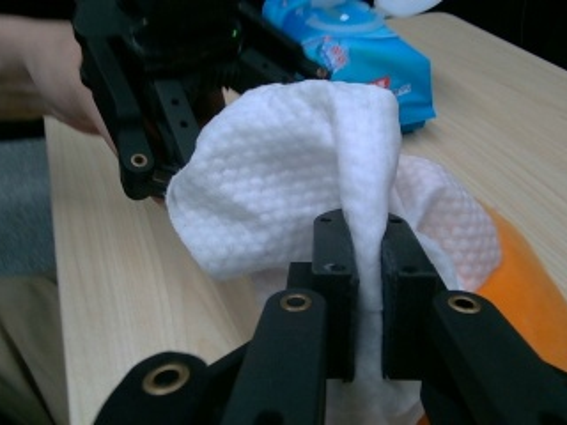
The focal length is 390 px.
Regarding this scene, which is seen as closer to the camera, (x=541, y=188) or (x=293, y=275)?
(x=293, y=275)

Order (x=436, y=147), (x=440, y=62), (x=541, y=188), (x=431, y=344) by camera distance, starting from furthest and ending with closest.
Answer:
(x=440, y=62) > (x=436, y=147) > (x=541, y=188) > (x=431, y=344)

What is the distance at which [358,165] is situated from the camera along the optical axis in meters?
0.093

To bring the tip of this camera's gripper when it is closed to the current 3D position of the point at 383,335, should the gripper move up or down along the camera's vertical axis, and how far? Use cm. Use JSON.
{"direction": "down", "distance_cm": 2.0}

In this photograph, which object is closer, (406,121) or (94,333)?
(94,333)

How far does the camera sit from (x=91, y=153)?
1.134ft

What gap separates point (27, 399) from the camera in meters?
0.283

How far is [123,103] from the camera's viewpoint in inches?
5.52

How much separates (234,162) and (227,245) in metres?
0.025

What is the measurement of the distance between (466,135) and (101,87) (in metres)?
0.333

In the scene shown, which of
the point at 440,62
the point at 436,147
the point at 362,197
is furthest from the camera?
the point at 440,62

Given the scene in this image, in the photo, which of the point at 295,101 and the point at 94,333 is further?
the point at 94,333

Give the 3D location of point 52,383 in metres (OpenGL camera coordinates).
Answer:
(-0.165, -0.123, -0.291)

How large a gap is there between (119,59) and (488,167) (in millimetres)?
303

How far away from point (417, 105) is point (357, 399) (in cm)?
31.1

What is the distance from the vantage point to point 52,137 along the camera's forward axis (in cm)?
36.2

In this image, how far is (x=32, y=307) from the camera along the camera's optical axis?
0.324m

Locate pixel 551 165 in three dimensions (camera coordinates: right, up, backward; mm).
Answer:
(246, 43, -330)

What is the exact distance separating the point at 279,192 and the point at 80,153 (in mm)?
293

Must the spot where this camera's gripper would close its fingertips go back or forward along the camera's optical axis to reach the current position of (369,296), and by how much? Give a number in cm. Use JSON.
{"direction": "back", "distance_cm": 2.7}

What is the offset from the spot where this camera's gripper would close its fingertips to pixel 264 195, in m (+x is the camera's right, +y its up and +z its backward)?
(-0.024, 0.011, -0.001)

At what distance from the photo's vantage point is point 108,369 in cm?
21.1

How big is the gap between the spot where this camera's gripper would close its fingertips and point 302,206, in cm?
1.6

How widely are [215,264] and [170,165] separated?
0.166 ft

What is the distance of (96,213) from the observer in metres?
0.293

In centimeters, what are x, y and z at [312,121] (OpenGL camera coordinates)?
(0.8, 2.5, -10.3)

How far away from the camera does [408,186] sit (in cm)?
12.1
